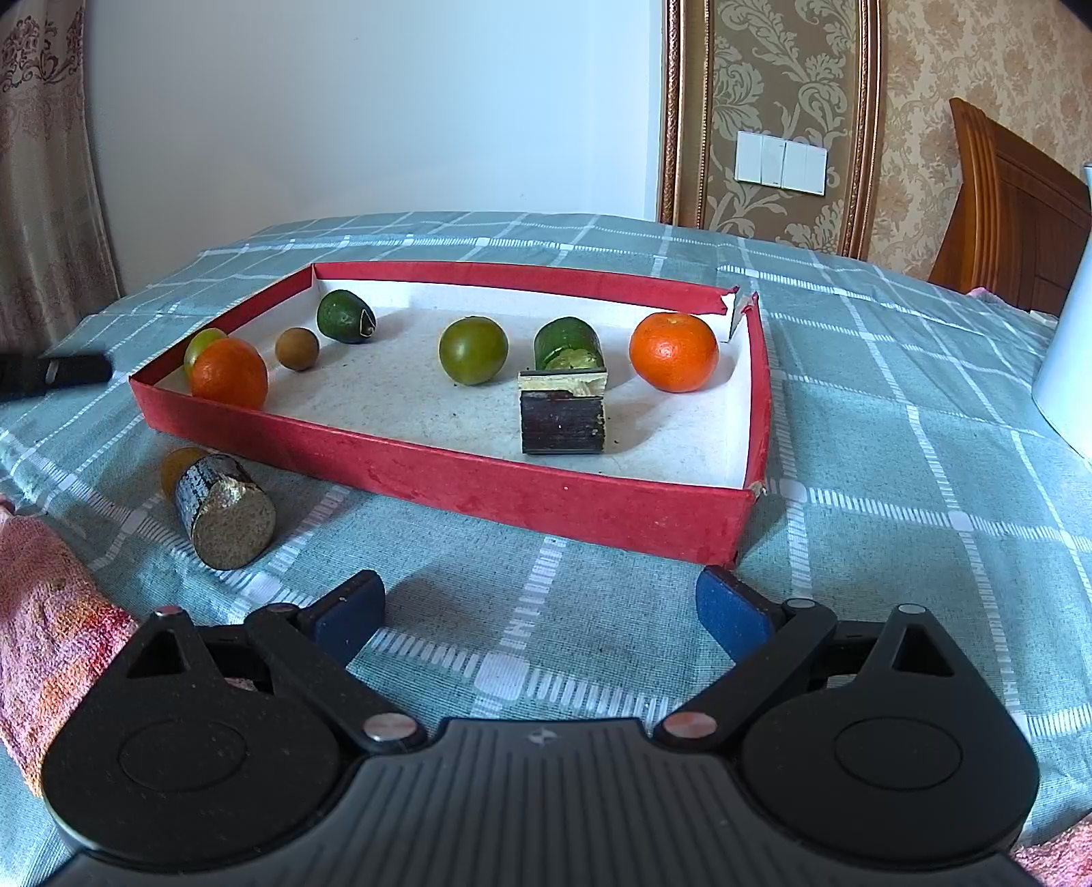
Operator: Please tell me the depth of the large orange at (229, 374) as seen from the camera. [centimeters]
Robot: About 21.4 cm.
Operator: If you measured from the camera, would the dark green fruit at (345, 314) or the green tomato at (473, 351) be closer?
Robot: The green tomato.
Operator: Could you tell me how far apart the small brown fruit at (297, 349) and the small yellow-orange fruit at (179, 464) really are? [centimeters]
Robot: About 11.2 cm.
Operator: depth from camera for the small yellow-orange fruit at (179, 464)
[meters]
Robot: About 0.171 m.
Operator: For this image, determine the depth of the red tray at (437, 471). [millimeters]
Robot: About 168 mm.
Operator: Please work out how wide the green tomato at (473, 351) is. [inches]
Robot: About 1.4 in.
